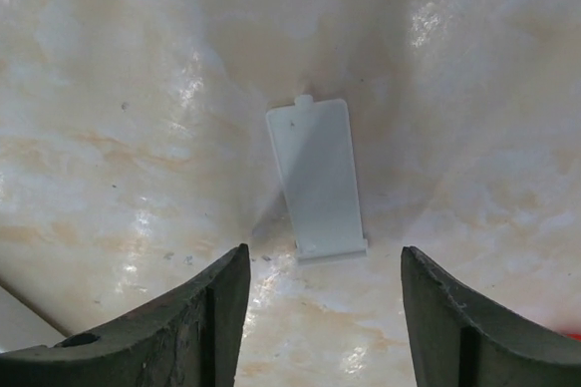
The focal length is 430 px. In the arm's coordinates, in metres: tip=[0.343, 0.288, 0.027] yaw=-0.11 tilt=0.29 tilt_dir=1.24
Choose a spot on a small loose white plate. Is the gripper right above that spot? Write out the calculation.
Small loose white plate: at (317, 179)
Where the gripper would land: (323, 238)
Gap right in the image ≈ -0.002 m
Gap up in the image ≈ 0.026 m
Image right, in the arm's axes = (cos(yaw), sin(yaw)) = (cos(-0.11), sin(-0.11)) = (0.994, -0.110)
Image up, in the arm's axes = (-sin(yaw), cos(yaw)) = (0.110, 0.994)
Move = gap right · image right + gap up · image up = -0.002 · (0.994, -0.110) + 0.026 · (0.110, 0.994) = (0.001, 0.026) m
New position = tip + move = (0.343, 0.288) + (0.001, 0.026) = (0.344, 0.314) m
Distance to move = √(0.001² + 0.026²) = 0.026 m
Lined up (within 0.02 m)? 0.026 ≥ 0.02, so no
